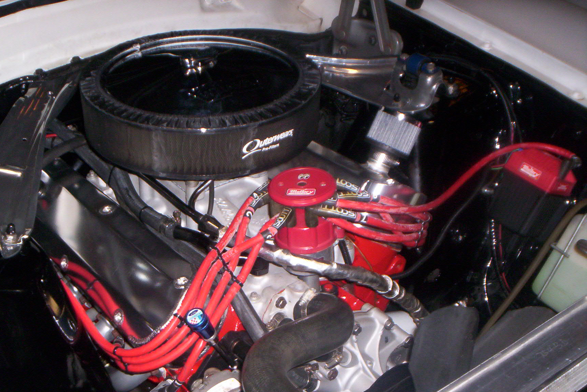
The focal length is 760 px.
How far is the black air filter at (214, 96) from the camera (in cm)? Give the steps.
Opposite edges: (82, 105), (318, 105)
Physical size ≈ 36.6 cm
Size in pixels = 318 - 82 = 236 px
Depth = focal length * physical size / size in pixels = 760 * 36.6 / 236 = 117.9 cm
